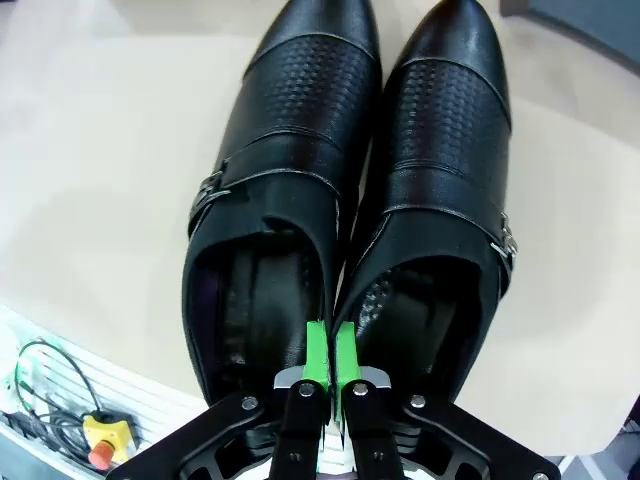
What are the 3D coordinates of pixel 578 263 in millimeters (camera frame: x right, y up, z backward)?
(224, -14, -259)

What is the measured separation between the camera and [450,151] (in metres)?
0.160

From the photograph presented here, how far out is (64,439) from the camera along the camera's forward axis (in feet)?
1.737

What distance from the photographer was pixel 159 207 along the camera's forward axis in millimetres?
292

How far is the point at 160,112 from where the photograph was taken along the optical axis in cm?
27.7

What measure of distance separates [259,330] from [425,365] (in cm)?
7.3

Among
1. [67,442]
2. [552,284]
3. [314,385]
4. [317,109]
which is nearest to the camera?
[314,385]

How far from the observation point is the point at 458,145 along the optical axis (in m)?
0.165

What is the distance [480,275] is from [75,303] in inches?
14.97

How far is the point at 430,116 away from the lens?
173 mm

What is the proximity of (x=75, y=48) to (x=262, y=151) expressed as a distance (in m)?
0.310

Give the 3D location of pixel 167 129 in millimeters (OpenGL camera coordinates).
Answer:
(-130, 100, -279)

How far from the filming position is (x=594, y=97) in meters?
0.230

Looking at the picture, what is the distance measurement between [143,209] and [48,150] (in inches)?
5.78

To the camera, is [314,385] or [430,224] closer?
[314,385]

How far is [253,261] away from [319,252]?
1.18 inches

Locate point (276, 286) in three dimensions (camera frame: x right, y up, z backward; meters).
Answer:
(-0.018, -0.016, -0.150)

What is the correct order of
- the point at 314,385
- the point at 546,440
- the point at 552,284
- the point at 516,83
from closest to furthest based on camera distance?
the point at 314,385, the point at 516,83, the point at 552,284, the point at 546,440

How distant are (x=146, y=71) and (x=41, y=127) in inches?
5.88

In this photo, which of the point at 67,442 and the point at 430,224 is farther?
the point at 67,442

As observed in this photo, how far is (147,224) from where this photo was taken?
29.6 cm

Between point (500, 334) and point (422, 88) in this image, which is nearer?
point (422, 88)

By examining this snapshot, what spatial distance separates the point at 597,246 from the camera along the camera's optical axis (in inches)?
10.00
